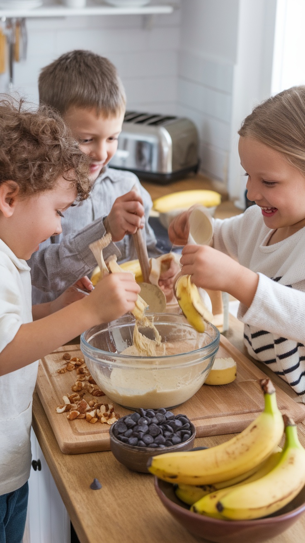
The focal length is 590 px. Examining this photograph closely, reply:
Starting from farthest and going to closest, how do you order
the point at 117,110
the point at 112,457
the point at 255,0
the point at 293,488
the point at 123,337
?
the point at 255,0 > the point at 117,110 > the point at 123,337 > the point at 112,457 > the point at 293,488

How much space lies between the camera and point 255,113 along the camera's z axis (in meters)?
1.11

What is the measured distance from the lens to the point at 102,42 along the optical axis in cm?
277

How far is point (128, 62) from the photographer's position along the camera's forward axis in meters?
2.85

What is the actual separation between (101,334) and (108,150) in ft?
1.94

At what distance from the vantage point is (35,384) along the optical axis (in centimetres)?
106

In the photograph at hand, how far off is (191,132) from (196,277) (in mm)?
1788

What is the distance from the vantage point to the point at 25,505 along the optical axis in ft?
3.51

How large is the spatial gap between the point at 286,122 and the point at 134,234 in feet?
1.25

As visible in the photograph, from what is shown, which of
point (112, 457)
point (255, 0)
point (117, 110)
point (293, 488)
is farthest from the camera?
point (255, 0)

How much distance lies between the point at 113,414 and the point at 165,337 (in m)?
0.21

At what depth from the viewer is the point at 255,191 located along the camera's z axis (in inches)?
42.4

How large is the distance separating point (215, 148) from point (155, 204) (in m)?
0.71

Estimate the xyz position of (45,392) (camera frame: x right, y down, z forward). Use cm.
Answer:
(-18, 21, 101)

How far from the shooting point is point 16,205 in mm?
916

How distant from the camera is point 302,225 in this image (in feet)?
3.75

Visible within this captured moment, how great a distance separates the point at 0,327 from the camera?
0.81m

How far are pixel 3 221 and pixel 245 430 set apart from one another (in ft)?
1.59

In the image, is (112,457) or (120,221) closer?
(112,457)

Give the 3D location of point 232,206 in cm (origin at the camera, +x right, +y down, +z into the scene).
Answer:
(33, -27, 249)

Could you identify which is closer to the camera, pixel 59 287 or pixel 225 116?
pixel 59 287

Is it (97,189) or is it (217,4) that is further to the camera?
(217,4)

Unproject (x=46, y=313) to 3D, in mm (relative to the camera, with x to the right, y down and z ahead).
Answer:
(-228, 91, 1277)
